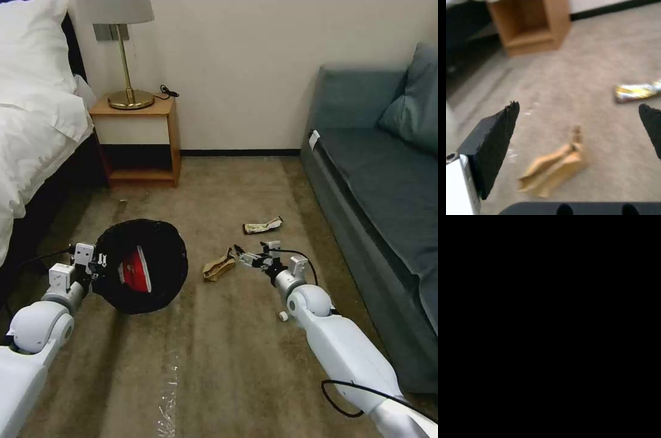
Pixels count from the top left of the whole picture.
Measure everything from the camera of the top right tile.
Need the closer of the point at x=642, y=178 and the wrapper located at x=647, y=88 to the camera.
The point at x=642, y=178.
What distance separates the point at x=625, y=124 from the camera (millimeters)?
429 mm.
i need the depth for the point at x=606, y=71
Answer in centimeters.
62.8 cm.
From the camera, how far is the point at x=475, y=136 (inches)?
3.4 in.
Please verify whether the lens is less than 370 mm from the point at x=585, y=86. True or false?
False.
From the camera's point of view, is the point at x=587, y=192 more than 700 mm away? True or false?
False.
